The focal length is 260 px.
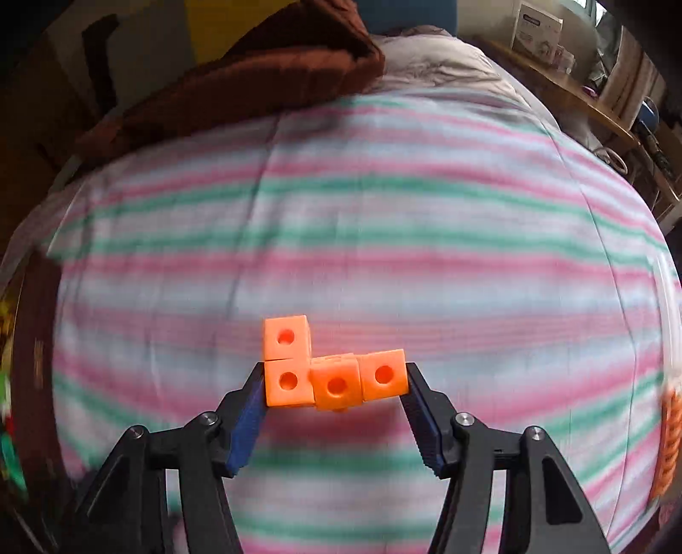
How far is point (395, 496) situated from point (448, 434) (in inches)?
2.89

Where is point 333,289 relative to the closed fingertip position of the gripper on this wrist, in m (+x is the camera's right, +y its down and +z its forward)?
(-0.002, -0.041, 0.025)

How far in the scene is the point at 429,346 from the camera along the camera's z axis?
138 millimetres

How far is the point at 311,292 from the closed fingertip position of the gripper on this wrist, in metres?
0.049

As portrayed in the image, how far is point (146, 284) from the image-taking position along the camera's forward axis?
0.532ft

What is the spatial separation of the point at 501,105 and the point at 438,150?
0.187 m

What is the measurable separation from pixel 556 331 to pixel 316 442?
17.2 cm

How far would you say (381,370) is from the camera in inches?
4.11

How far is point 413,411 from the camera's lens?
9.3 centimetres

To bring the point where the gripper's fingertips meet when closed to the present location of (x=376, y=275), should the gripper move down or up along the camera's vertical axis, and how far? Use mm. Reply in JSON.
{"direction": "up", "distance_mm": 50}

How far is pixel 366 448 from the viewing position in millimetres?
119

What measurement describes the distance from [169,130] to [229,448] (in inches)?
13.62

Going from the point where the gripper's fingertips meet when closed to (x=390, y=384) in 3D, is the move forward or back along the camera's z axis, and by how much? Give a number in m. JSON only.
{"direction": "back", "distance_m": 0.029}

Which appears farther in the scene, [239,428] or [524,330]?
[524,330]

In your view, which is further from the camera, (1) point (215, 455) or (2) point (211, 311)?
(2) point (211, 311)

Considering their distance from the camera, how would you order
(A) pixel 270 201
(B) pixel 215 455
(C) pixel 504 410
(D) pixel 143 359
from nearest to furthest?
(B) pixel 215 455 < (C) pixel 504 410 < (D) pixel 143 359 < (A) pixel 270 201

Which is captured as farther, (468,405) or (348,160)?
(348,160)

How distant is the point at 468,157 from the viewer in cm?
19.0

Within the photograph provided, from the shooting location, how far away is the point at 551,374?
0.402ft

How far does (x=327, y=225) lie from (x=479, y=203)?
0.120 m

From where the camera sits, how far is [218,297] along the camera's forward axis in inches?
6.11

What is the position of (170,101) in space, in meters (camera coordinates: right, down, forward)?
(-0.192, -0.228, 0.193)

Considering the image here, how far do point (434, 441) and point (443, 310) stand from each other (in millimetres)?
90

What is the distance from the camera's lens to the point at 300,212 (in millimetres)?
175

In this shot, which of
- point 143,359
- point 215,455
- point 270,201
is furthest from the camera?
point 270,201

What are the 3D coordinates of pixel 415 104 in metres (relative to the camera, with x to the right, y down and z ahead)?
(0.092, -0.219, 0.227)

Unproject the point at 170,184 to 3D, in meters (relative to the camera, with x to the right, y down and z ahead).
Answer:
(-0.160, -0.110, 0.200)
